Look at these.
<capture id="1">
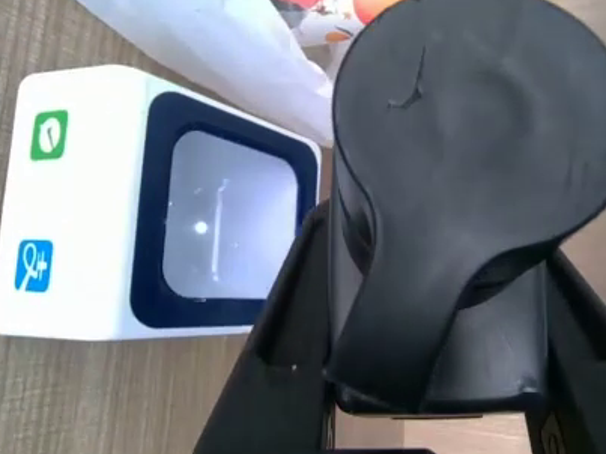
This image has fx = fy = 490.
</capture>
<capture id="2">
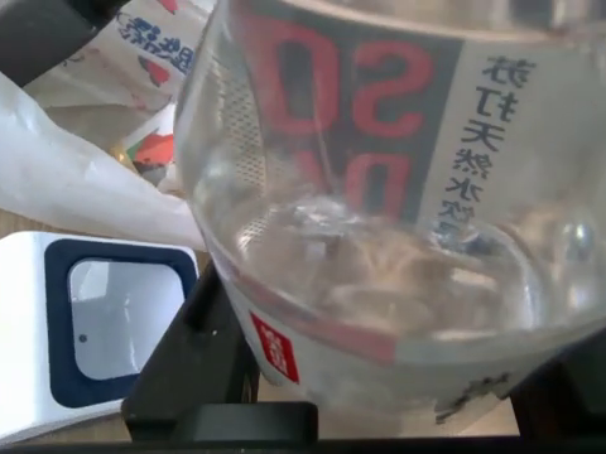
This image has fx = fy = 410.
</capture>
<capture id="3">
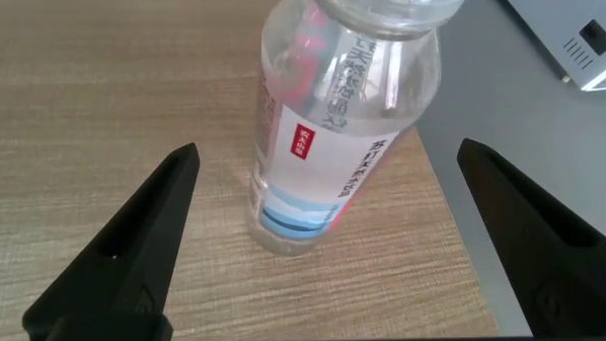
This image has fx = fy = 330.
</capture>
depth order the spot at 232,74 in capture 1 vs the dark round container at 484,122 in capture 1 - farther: spot at 232,74 in capture 1
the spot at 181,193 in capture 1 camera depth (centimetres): 19.0
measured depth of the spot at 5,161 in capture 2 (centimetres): 21.3
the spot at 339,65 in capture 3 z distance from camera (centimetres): 7.7
